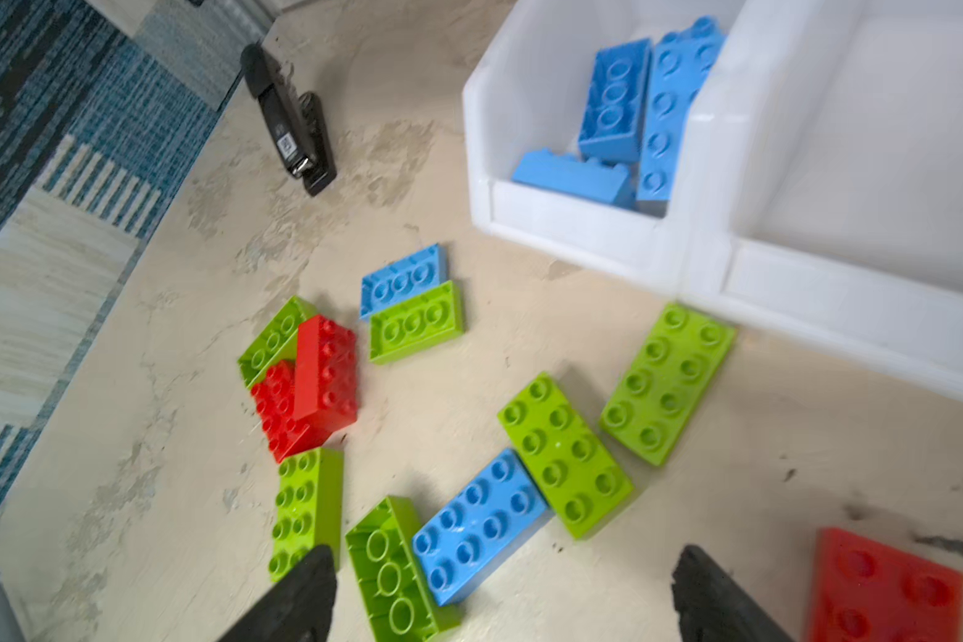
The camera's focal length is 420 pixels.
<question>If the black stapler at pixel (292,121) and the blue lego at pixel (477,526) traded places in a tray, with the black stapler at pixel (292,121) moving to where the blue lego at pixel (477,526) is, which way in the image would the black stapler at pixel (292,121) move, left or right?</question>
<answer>right</answer>
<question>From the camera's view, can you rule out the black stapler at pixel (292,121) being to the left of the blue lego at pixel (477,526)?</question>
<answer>no</answer>
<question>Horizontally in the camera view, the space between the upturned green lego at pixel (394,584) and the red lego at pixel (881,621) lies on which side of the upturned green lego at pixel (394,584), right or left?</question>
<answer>right</answer>
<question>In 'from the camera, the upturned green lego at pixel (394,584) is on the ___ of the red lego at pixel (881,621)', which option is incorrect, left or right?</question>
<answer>right</answer>
